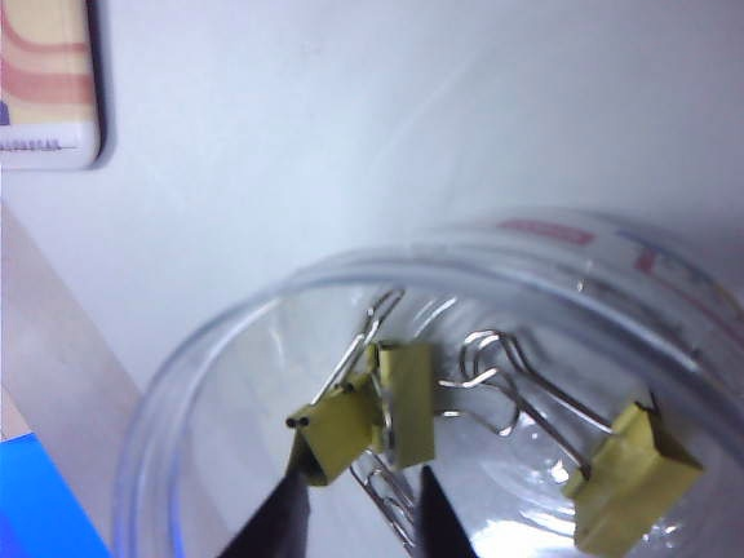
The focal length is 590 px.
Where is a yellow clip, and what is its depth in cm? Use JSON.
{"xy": [643, 470], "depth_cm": 10.7}
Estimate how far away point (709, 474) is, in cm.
11.5
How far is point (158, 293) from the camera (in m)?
0.171
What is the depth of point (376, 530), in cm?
15.1
